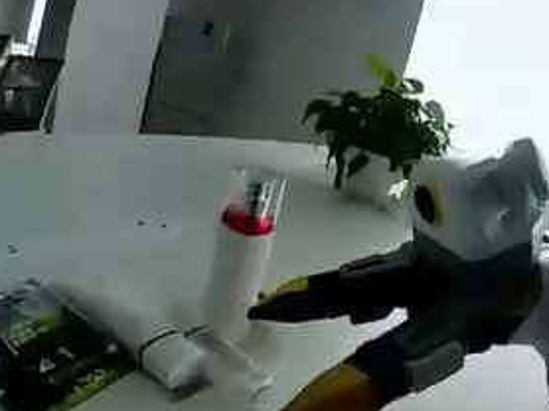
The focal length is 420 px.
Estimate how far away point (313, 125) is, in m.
2.793
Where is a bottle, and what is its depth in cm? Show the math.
Position in the image: (247, 222)
Endpoints: (213, 249), (267, 261)
Apparent size = √((267 - 213)² + (261 - 249)²) = 55 px
Physical size ≈ 4.7 cm
Depth = focal length · physical size / apparent size = 420 · 4.7 / 55 = 35.9 cm
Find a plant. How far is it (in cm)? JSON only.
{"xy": [392, 125], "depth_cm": 95.9}
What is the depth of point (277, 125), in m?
2.967
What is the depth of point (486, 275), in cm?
20.9
